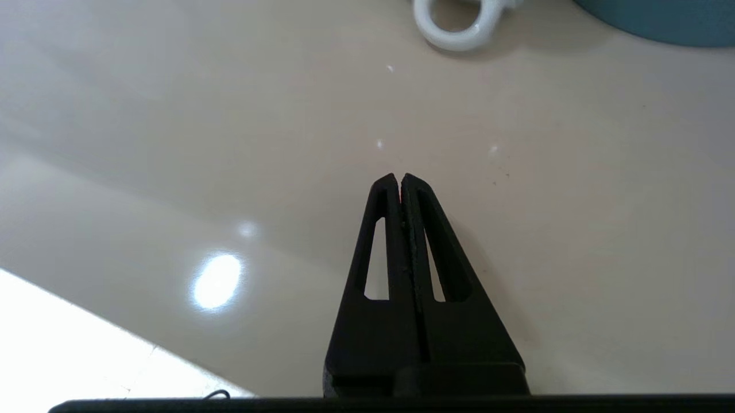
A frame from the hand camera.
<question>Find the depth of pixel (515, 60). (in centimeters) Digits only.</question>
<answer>17.9</answer>
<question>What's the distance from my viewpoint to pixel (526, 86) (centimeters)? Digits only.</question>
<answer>17.1</answer>
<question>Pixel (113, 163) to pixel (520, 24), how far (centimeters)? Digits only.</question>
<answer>21.4</answer>
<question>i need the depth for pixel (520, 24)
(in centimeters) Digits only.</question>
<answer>18.9</answer>
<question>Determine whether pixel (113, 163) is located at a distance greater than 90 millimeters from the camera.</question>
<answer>yes</answer>
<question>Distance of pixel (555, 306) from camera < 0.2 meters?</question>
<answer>yes</answer>
